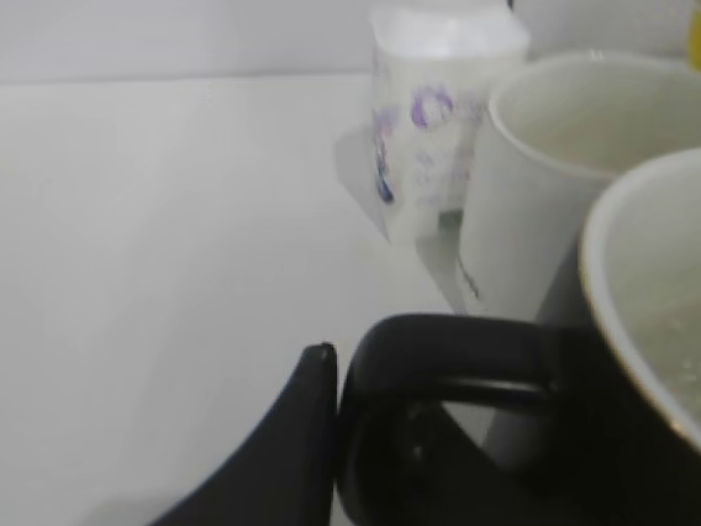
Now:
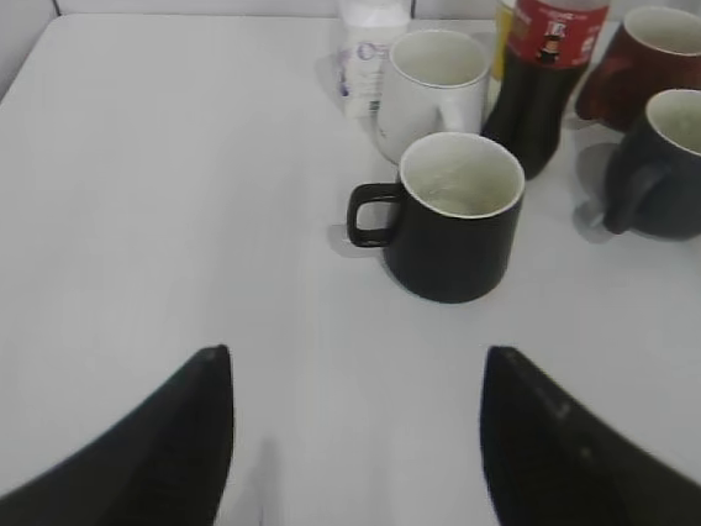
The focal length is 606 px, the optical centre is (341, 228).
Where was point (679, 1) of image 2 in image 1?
out of view
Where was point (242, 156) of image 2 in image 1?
[169, 339]
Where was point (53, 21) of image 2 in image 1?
out of view
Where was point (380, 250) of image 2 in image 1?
out of view
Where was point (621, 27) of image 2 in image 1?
out of view
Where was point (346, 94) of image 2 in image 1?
[389, 198]
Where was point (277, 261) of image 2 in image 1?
out of view
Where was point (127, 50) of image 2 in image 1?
[27, 134]
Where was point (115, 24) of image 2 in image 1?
[26, 96]
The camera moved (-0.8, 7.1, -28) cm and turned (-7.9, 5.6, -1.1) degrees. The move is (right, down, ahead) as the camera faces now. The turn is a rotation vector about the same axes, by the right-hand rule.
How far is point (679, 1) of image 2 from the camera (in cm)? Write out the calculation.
Match in image 1: out of view, so can't triangulate
Estimated depth ≈ 67.7 cm
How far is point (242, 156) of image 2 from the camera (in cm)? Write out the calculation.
Match in image 1: (169, 339)
Lens distortion: small
Without the rotation = (169, 339) rotated by (7.9, -5.6, 1.1) degrees = (105, 252)
Shift in x = 105 − 242 = -137 px
Pixels from centre = 105 − 341 = -236 px
Depth = (focal length × move right − pixels from centre × move ahead) / shift = (606 × (-0.8) − (-236) × (-28)) / (-137) = (-484.8 − 6608) / (-137) = -7092.8 / (-137) = 51.8 cm
